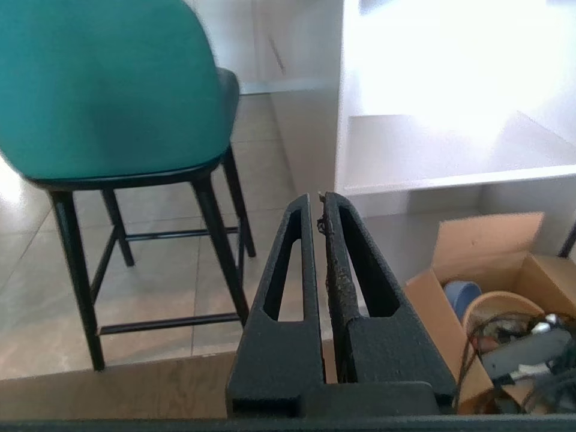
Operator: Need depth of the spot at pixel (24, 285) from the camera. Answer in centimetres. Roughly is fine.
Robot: 118 cm.
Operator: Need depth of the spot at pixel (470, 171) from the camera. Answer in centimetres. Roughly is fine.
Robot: 77 cm.
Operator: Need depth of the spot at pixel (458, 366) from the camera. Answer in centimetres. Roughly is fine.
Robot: 71 cm.
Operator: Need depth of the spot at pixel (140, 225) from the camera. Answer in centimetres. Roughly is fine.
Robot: 141 cm.
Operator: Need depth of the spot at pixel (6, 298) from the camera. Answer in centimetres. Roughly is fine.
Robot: 114 cm.
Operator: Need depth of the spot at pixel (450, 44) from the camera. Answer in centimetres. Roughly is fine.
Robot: 92 cm.
